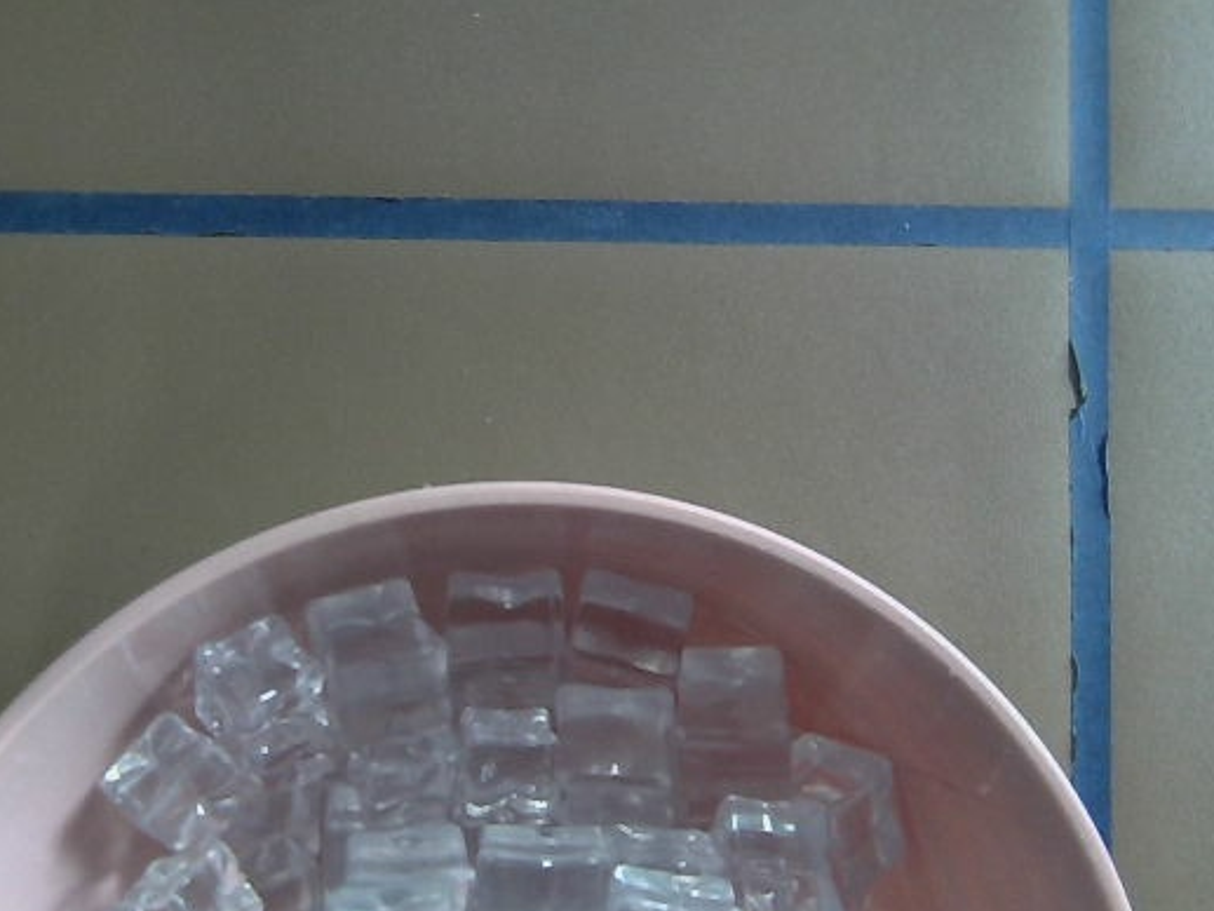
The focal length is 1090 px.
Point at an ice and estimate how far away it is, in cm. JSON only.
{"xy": [174, 780], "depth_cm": 20.4}
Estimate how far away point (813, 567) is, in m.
0.167
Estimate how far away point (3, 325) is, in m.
0.255
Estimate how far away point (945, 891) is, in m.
0.212
